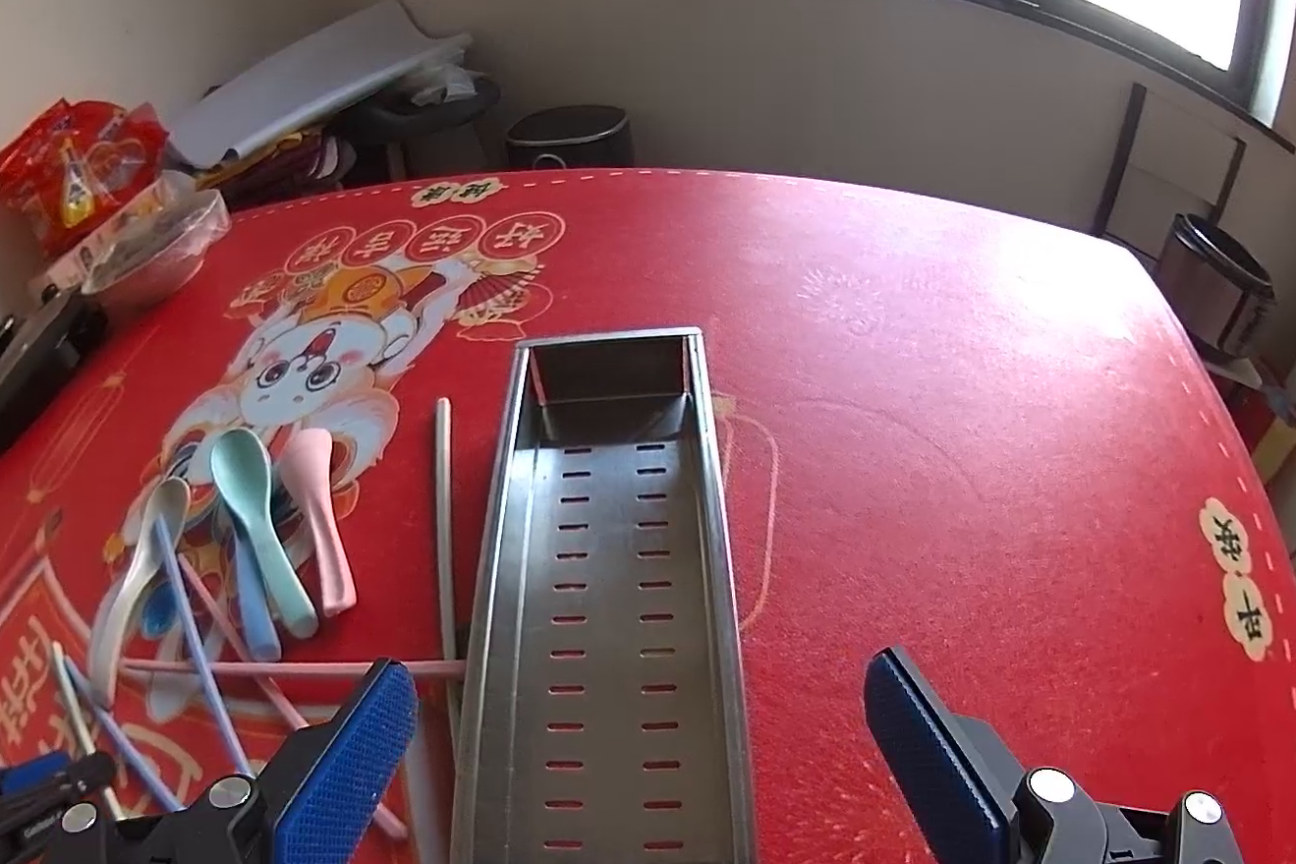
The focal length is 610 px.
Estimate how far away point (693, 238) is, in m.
0.435
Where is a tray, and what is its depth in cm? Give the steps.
Pixel: (603, 798)
Edges: (468, 666), (738, 648)
Span in the image = sqrt((738 - 468)**2 + (666 - 648)**2) = 271 px
Actual span ~ 9.4 cm
Distance = focal length * actual span / span in the image = 610 * 9.4 / 271 = 21.2 cm
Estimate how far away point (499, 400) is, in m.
0.341
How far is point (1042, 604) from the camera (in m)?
0.238
